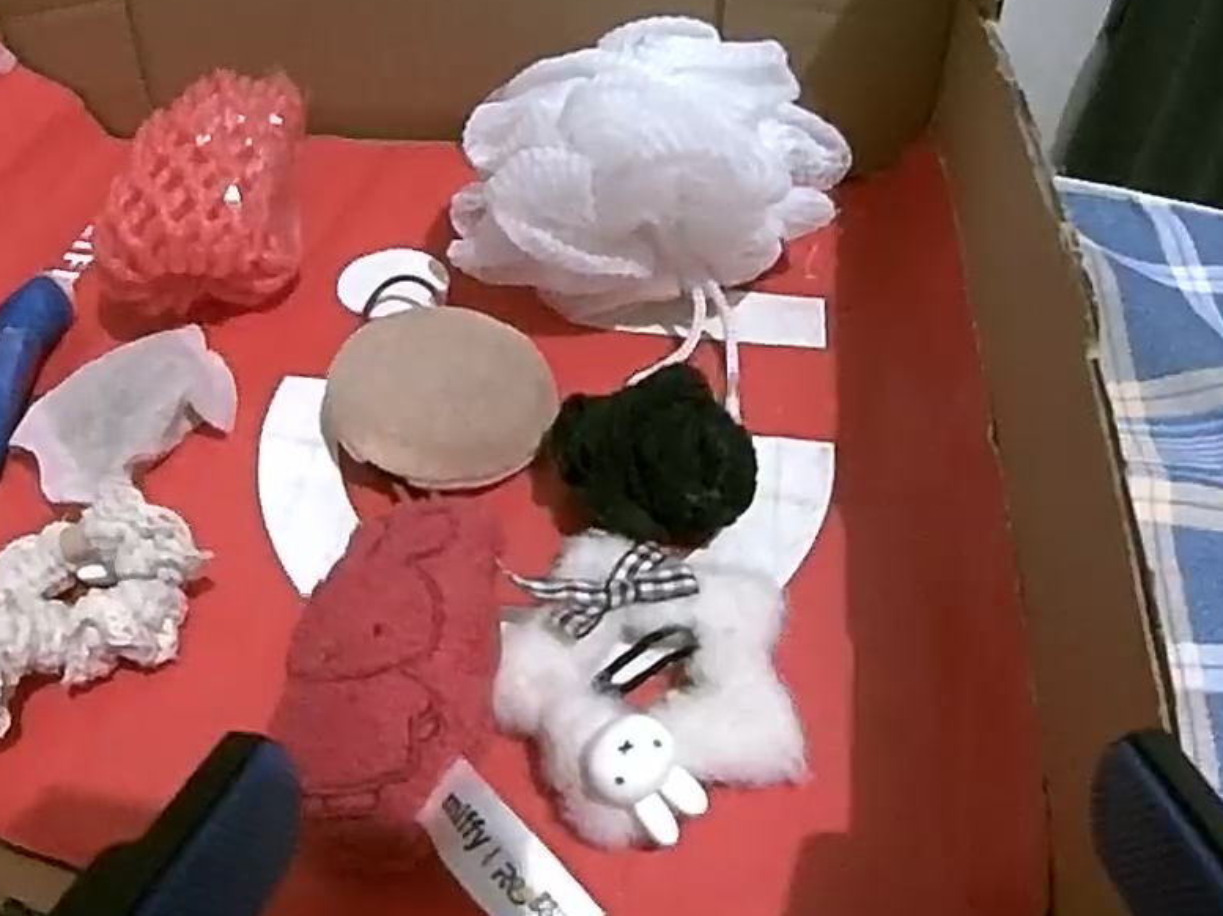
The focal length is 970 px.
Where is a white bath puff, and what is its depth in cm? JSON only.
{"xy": [644, 161], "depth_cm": 20.7}
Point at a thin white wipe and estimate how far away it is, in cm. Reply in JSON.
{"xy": [133, 413], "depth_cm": 20.1}
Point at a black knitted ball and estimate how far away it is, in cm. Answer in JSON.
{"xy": [652, 460], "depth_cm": 19.1}
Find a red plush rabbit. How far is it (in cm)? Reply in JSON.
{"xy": [392, 680], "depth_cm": 14.6}
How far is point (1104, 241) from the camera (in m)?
0.296
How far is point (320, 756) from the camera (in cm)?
14.2
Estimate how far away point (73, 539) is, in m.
0.172
